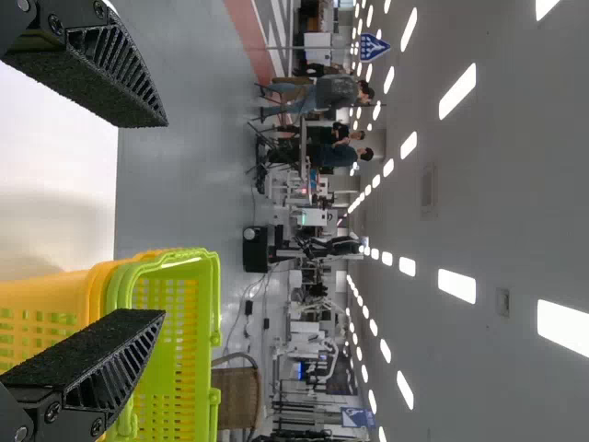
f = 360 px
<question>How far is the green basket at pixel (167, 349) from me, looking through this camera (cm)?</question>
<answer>Estimated at 53 centimetres.</answer>
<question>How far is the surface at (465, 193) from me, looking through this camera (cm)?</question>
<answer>Estimated at 428 centimetres.</answer>
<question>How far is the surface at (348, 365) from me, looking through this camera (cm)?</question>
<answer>Estimated at 914 centimetres.</answer>
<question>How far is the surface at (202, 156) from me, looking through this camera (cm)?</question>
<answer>Estimated at 310 centimetres.</answer>
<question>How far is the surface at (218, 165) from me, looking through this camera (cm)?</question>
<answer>Estimated at 358 centimetres.</answer>
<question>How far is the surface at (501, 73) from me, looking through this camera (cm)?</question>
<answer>Estimated at 344 centimetres.</answer>
